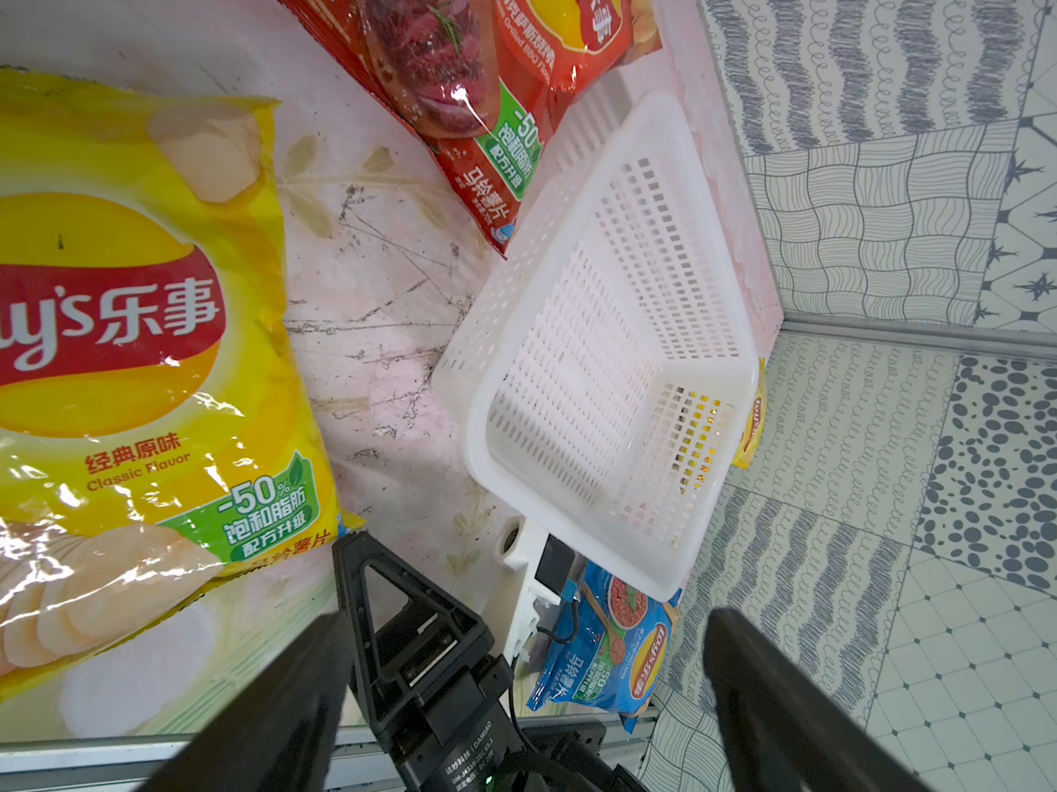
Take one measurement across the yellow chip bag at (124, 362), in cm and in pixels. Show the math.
Real span ≈ 19.4 cm
Edges: (124, 91), (124, 638)
Span in the image = 638 - 91 = 547 px
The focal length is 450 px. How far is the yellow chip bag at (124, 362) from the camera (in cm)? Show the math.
Distance = focal length · real span / span in the image = 450 · 19.4 / 547 = 16.0 cm
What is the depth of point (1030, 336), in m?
0.682
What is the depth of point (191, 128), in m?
0.173
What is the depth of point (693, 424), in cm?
50.8
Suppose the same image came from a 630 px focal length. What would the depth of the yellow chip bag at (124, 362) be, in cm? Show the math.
Distance = focal length · real span / span in the image = 630 · 19.4 / 547 = 22.3 cm
